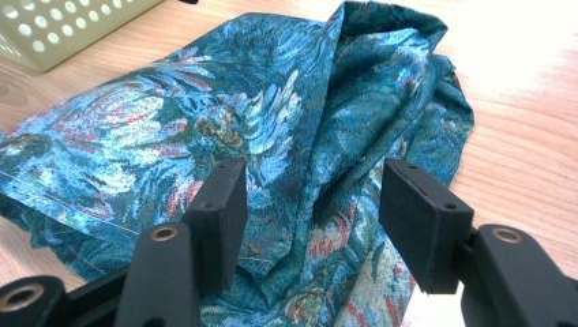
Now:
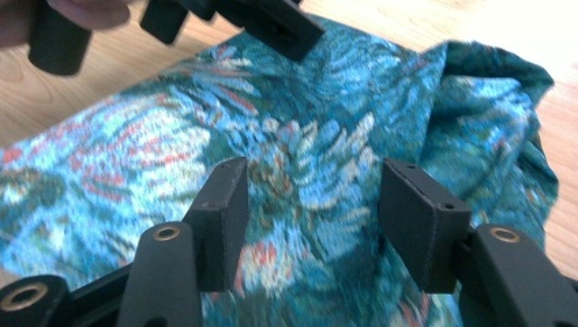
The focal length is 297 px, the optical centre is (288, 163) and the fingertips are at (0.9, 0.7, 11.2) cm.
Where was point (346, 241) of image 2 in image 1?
[278, 167]
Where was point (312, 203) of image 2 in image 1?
[259, 149]
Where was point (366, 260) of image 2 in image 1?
[295, 180]
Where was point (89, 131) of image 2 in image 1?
[69, 106]
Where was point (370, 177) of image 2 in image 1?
[294, 114]
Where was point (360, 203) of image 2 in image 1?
[286, 135]
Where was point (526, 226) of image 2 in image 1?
[444, 148]
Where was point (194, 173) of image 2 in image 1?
[151, 129]
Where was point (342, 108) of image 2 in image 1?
[278, 73]
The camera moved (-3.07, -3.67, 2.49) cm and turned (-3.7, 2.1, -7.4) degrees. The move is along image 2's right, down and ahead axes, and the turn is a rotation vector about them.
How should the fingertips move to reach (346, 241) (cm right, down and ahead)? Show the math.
Match in image 1: (278, 167)
Lens distortion: small
With the camera's turn undone = (278, 167) rotated by (3.7, -2.1, 7.4) degrees = (268, 146)
Disparity in y = 146 - 241 = -95 px
Pixels from centre = 146 - 163 = -17 px
Depth = (focal length * move down - pixels from centre * move ahead) / disparity = (297 * (-3.67) - (-17) * 2.49) / (-95) = (-1089.99 - (-42.33)) / (-95) = -1047.66 / (-95) = 11.0 cm
Right of the camera = (x - centre x) * depth / focal length = (346 - 288) * 11.0 / 297 = 2.1 cm
Down from the camera = (y - centre y) * depth / focal length = (241 - 163) * 11.0 / 297 = 2.9 cm
From the fingertips = (right, down, depth) - fingertips = (2.1, 2.9, 11.0) - (0.9, 0.7, 11.2) = (1.2, 2.2, -0.2) cm
Between the fingers? no
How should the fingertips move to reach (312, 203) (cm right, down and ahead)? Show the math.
Match in image 1: (259, 149)
Lens distortion: small
With the camera's turn undone = (259, 149) rotated by (3.7, -2.1, 7.4) degrees = (251, 125)
Disparity in y = 125 - 203 = -78 px
Pixels from centre = 125 - 163 = -38 px
Depth = (focal length * move down - pixels from centre * move ahead) / disparity = (297 * (-3.67) - (-38) * 2.49) / (-78) = (-1089.99 - (-94.62)) / (-78) = -995.37 / (-78) = 12.8 cm
Right of the camera = (x - centre x) * depth / focal length = (312 - 288) * 12.8 / 297 = 1.0 cm
Down from the camera = (y - centre y) * depth / focal length = (203 - 163) * 12.8 / 297 = 1.7 cm
From the fingertips = (right, down, depth) - fingertips = (1.0, 1.7, 12.8) - (0.9, 0.7, 11.2) = (0.1, 1.0, 1.6) cm
Between the fingers? maybe
